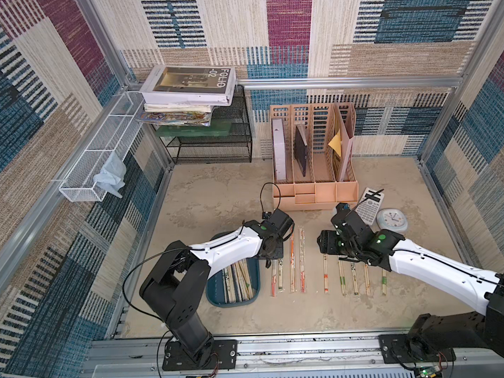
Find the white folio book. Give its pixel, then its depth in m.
(206, 86), 0.847 m
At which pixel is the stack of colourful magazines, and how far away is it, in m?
(158, 115), 0.839 m
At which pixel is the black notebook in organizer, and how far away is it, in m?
(300, 137), 1.069 m
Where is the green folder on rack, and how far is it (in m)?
(218, 128), 1.036 m
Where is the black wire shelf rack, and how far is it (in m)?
(237, 148), 1.222 m
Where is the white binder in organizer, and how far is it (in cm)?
(278, 134), 103.9 cm
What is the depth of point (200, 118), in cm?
82.3
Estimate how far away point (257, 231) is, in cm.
65.1
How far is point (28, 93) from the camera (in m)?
0.593
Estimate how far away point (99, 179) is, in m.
0.659
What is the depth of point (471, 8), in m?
0.803
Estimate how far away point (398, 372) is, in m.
0.723
